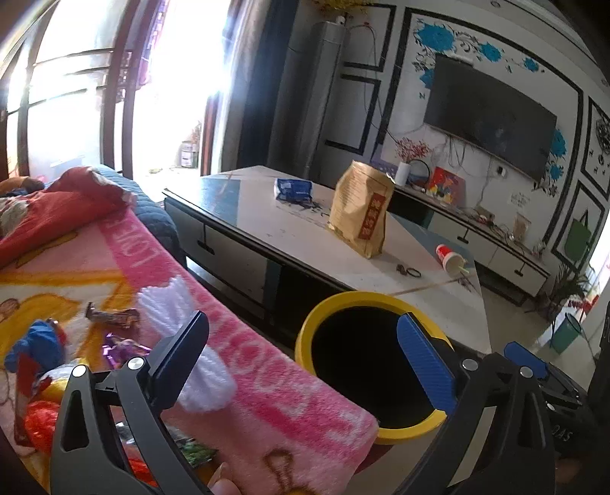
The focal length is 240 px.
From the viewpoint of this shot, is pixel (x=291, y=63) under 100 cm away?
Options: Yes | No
No
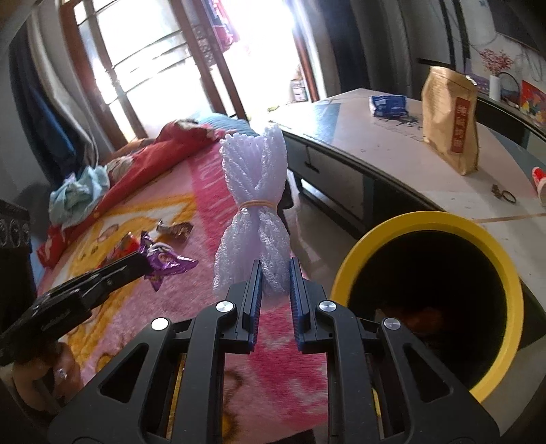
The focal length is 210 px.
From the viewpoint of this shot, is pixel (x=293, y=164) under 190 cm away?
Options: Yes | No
Yes
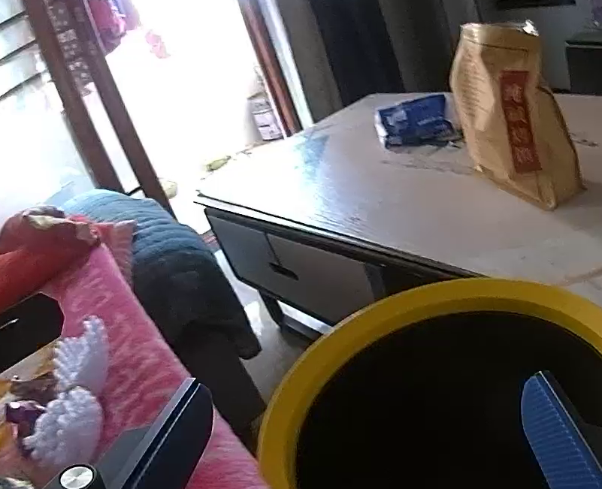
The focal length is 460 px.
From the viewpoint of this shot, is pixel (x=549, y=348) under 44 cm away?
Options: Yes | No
Yes
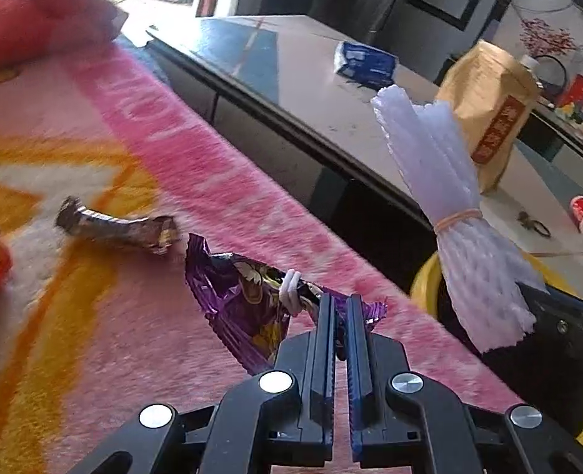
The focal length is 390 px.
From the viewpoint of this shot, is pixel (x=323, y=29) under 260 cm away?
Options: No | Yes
Yes
